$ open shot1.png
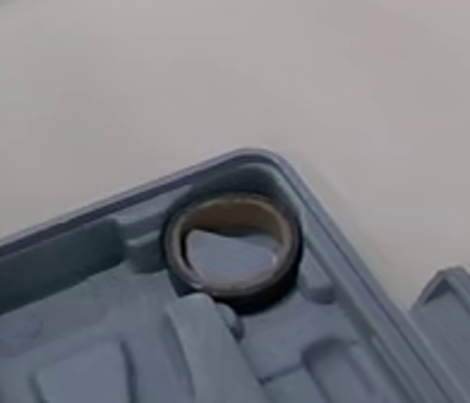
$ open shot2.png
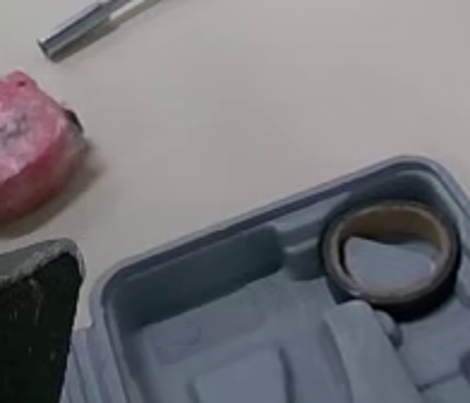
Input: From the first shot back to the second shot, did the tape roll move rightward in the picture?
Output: Yes.
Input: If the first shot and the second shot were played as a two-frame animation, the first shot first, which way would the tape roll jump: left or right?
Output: Right.
